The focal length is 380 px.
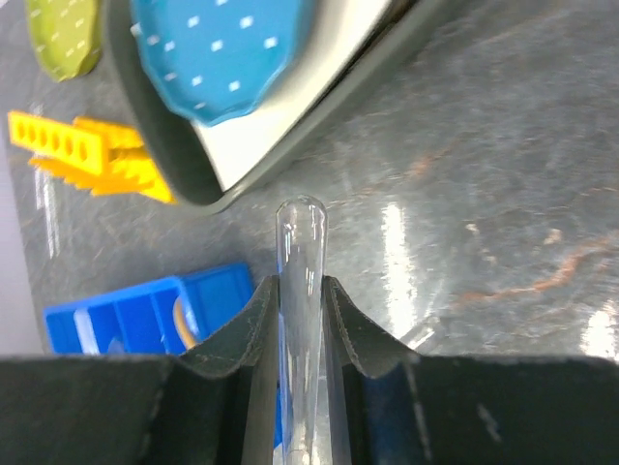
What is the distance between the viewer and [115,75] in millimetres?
370

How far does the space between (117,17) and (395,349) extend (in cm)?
42.8

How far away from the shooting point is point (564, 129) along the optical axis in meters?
0.221

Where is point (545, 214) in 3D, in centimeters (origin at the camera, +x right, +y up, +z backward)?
(14.8, 1.2, -23.3)

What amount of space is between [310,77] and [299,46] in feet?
0.074

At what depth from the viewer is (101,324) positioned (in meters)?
0.500

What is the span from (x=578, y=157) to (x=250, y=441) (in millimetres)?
243

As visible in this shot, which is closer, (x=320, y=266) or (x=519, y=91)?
(x=320, y=266)

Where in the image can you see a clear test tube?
[301, 232]

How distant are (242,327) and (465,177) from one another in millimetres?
215

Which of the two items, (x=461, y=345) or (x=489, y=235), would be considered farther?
(x=461, y=345)

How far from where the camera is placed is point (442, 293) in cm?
27.8

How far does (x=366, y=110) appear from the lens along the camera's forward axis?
0.958ft

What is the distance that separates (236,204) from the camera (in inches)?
15.34

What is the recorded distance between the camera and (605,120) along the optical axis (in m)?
0.210

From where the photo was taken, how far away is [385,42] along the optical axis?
211 millimetres

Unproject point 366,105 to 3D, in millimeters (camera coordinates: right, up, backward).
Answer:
(45, 99, -291)

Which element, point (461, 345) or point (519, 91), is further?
point (461, 345)
